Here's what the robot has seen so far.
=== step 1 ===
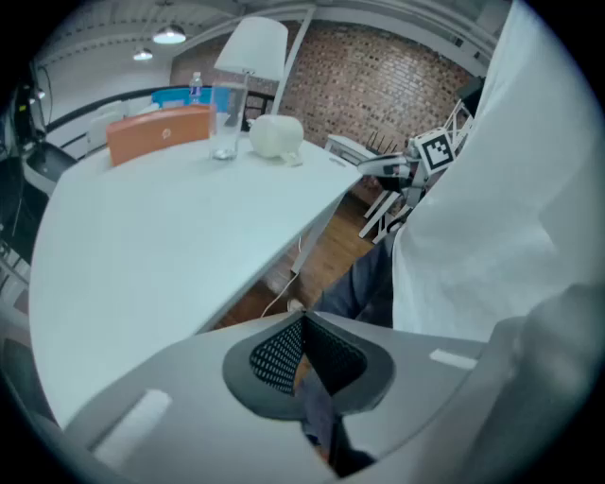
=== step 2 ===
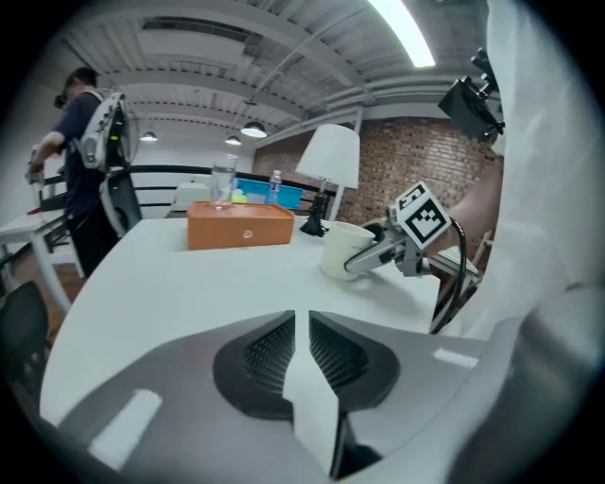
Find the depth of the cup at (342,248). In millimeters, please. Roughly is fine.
248
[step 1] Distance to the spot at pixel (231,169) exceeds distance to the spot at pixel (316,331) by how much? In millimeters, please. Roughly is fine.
138
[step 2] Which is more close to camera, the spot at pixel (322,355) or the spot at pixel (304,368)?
spot at pixel (322,355)
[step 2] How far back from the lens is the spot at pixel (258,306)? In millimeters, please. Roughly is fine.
172
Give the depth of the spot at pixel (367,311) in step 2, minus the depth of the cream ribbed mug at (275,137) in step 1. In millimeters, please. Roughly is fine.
-80
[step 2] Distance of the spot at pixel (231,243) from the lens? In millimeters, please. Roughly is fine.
292
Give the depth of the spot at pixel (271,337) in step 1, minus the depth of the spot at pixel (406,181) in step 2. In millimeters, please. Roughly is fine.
-1596
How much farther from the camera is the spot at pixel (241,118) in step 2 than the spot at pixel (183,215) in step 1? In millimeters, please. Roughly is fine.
3616
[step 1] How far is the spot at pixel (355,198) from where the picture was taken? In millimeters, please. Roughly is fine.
2032
